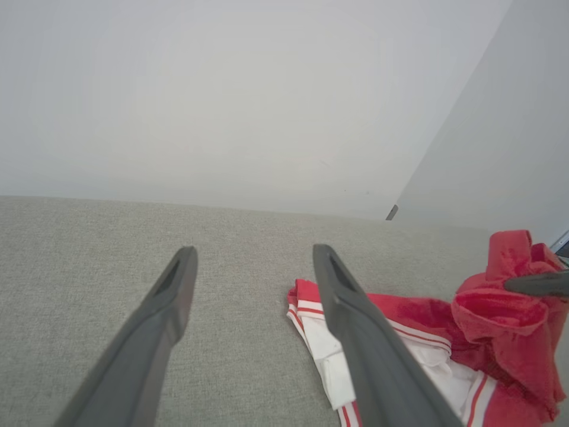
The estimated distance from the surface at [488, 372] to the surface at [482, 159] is 682 millimetres.
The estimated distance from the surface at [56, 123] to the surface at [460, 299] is 614 millimetres.
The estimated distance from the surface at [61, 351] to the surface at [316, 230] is 334 millimetres.
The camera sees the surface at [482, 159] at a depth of 807 millimetres.
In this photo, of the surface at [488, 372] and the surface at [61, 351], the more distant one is the surface at [488, 372].
